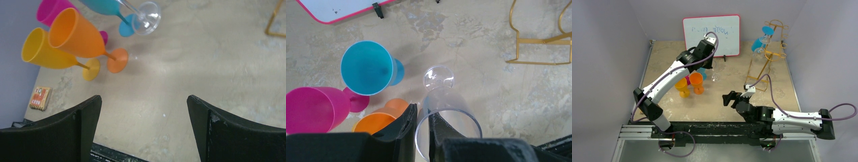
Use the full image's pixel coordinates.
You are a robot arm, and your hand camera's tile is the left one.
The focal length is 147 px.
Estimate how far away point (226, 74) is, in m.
0.269
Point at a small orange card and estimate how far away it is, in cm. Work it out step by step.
Pixel: (40, 98)
Edge pixels: (36, 109), (43, 87)
Span in pixels = sqrt((43 - 36)^2 + (109 - 87)^2) = 23 px
Physical span ≈ 8.6 cm
Depth = focal length * physical span / span in pixels = 147 * 8.6 / 23 = 55.0 cm
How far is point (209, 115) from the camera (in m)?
0.100
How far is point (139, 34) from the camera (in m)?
0.397
